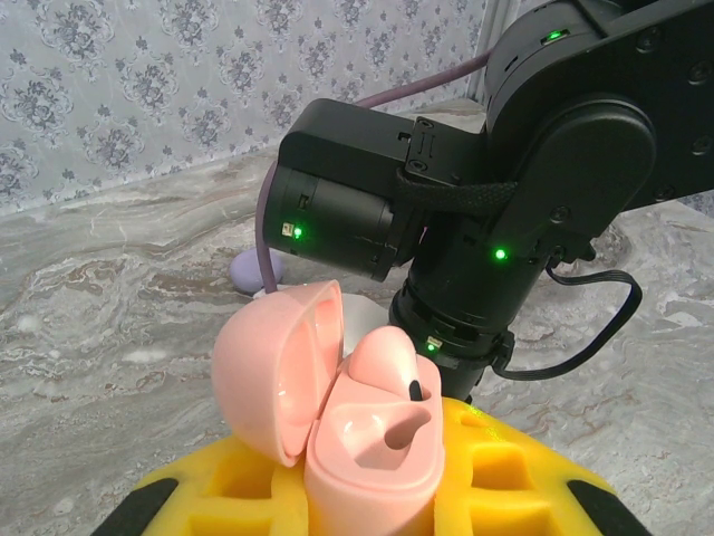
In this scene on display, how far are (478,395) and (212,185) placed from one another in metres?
0.39

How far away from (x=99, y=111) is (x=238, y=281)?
283mm

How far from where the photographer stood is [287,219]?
0.19 metres

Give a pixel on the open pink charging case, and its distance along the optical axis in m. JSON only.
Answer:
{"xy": [374, 452], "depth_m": 0.069}

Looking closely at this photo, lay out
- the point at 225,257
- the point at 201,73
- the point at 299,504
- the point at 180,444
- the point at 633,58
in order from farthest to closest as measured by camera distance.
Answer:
the point at 201,73 > the point at 225,257 > the point at 180,444 > the point at 633,58 > the point at 299,504

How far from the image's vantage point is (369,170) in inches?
6.83

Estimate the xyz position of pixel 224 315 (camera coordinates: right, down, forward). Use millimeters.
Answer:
(-116, 42, 391)

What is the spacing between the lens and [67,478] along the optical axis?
11.02 inches

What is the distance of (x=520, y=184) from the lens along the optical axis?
0.14 m

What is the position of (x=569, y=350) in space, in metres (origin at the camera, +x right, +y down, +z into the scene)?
(0.192, 0.073, 0.390)

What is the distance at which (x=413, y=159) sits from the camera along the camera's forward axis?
0.17 meters

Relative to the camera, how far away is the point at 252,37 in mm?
555

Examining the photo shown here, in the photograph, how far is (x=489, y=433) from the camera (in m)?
0.07

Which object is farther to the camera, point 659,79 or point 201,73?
point 201,73

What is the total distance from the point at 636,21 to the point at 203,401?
0.33m

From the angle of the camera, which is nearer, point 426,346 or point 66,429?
point 426,346

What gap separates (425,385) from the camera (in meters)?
0.08

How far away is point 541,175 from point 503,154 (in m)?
0.01
